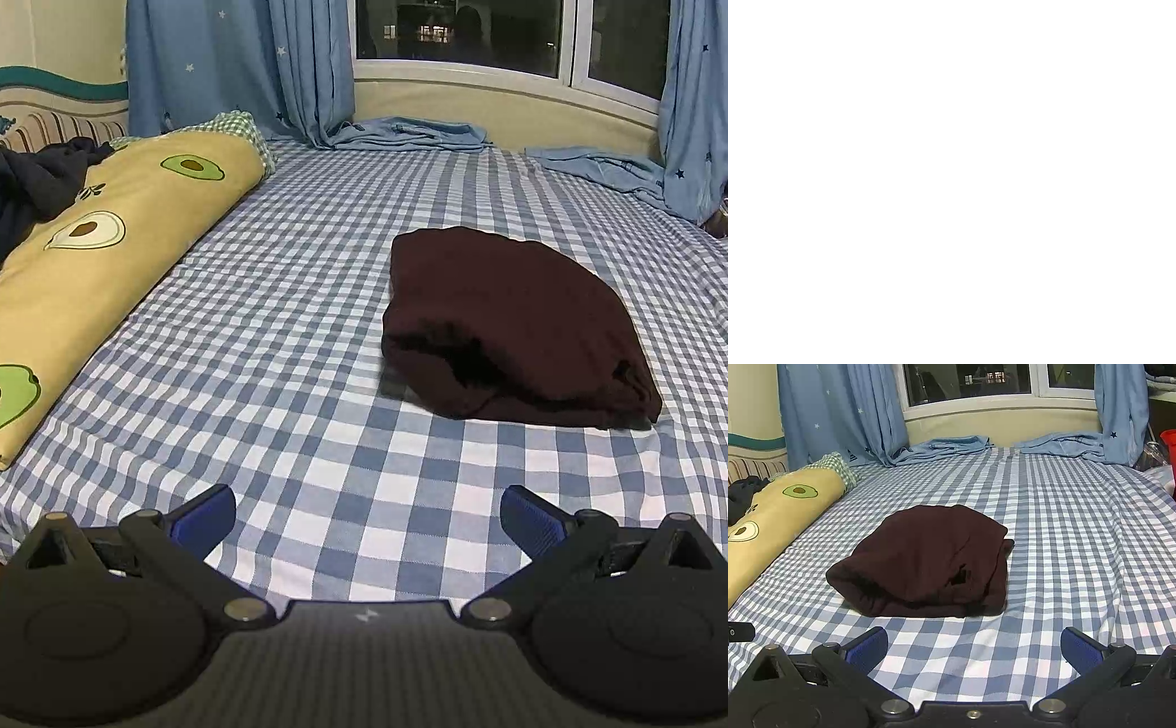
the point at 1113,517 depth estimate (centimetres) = 55.7
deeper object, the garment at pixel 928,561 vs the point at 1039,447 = point at 1039,447
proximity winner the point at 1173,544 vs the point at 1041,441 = point at 1173,544
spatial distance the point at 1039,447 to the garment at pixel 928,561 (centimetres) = 107.1
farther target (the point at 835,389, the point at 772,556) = point at 835,389
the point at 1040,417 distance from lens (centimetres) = 127.0
